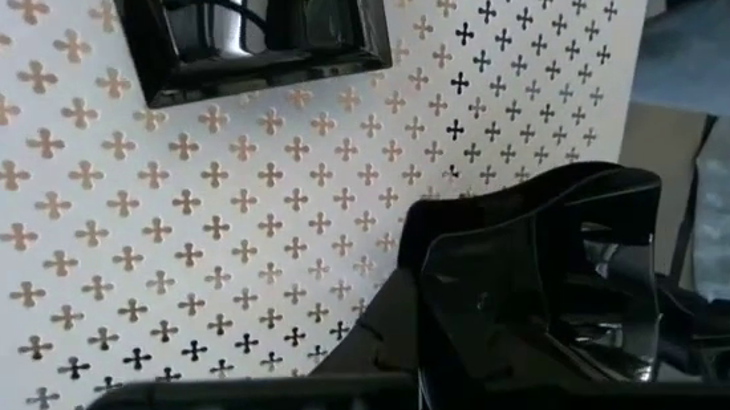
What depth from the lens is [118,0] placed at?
0.306 ft

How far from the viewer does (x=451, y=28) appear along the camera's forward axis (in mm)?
142

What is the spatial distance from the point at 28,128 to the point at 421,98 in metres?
0.109

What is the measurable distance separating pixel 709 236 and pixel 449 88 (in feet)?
6.426

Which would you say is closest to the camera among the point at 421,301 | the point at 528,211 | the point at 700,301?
the point at 421,301

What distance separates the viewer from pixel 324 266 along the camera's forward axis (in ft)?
0.476

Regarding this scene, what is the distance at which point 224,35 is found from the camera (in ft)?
0.334

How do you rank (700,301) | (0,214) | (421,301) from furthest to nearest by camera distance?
(700,301), (0,214), (421,301)

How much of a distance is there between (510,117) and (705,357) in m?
0.345

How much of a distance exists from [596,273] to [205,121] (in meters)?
0.132

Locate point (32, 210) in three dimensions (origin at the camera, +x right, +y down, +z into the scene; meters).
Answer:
(-0.086, 0.001, 0.113)

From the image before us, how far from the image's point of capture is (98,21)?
10.9cm

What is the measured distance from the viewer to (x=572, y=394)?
3.6cm

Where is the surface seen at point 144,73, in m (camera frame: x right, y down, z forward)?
(-0.049, -0.029, 0.098)

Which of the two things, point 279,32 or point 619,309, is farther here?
point 619,309

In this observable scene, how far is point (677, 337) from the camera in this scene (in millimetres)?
371

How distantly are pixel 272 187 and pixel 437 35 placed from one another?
2.87 inches

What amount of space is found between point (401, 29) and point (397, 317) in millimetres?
96

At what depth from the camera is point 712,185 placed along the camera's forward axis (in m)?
1.557

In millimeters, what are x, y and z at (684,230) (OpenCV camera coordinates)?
(1260, 99, 1630)

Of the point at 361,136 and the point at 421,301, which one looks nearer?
the point at 421,301

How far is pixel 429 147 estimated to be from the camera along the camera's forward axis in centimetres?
14.9
